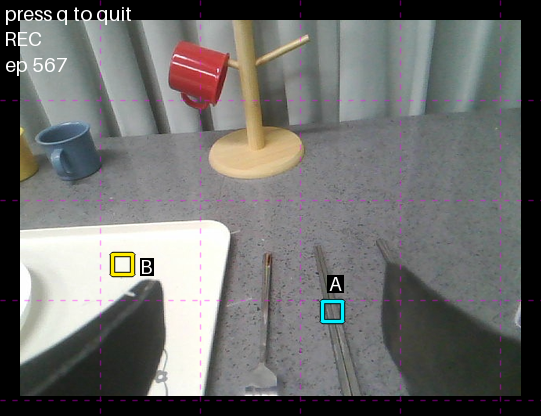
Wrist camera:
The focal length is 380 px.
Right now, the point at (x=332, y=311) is 9.9 in from the gripper tips.
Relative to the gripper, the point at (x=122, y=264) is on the left.
